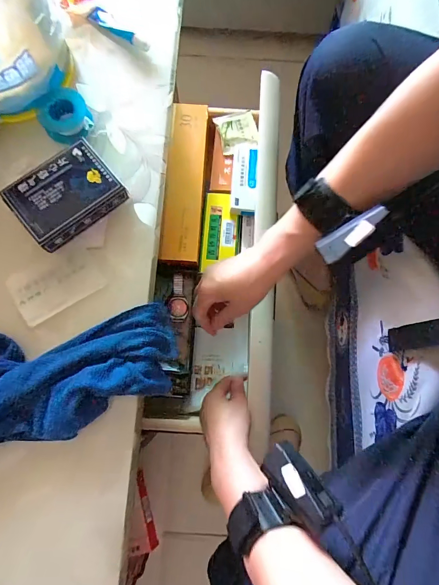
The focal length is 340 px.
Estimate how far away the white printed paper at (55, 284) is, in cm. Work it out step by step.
Endpoints: (15, 306), (95, 260)
Actual size: about 9.4 cm
Size in pixels = sqrt((95 - 15)^2 + (306 - 260)^2) = 92 px
Distance = focal length * actual size / size in pixels = 340 * 9.4 / 92 = 34.7 cm
